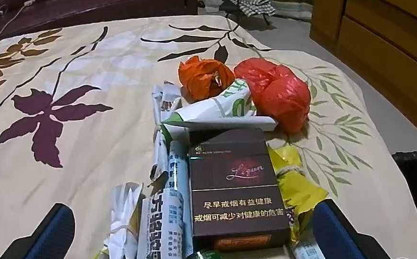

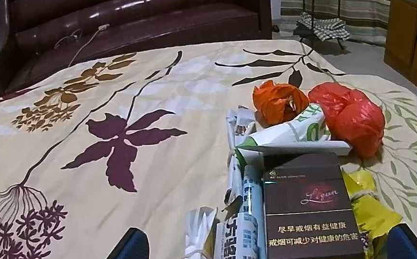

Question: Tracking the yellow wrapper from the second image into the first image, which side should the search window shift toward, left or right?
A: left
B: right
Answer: A

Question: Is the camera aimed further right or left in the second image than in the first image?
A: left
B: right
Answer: A

